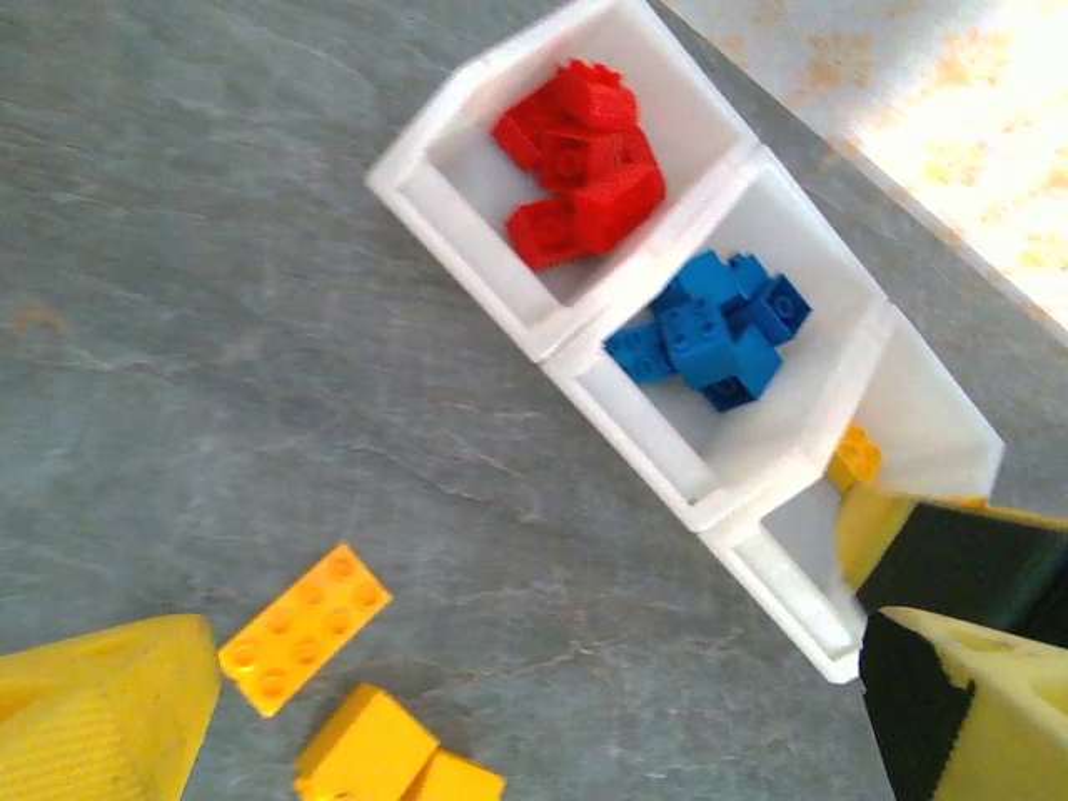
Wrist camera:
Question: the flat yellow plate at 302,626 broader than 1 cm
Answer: Yes

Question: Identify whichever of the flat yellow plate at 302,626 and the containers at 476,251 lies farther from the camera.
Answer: Farther: the containers

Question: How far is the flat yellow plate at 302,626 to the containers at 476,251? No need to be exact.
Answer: About 0.18 m, straight-line.

